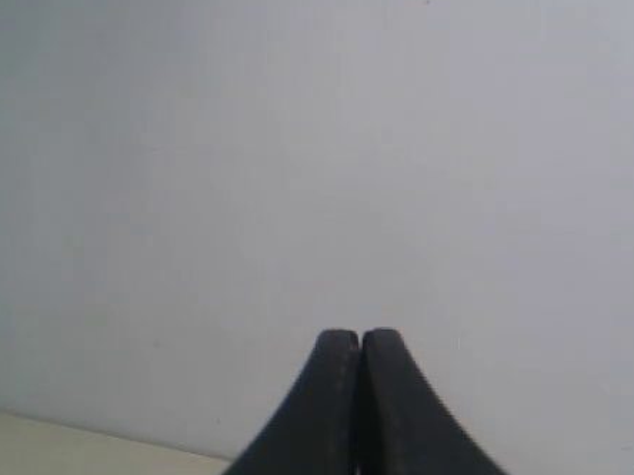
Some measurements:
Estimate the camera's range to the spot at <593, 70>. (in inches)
Roughly 24.1 in
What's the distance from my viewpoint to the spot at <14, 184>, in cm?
Roughly 87.0 cm
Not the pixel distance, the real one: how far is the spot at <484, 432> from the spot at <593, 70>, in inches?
Roughly 14.9 in
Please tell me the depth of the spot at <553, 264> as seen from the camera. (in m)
Roughly 0.668 m
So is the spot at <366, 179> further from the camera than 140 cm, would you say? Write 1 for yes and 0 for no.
0
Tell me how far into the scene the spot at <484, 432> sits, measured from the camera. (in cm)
Roughly 73.5 cm
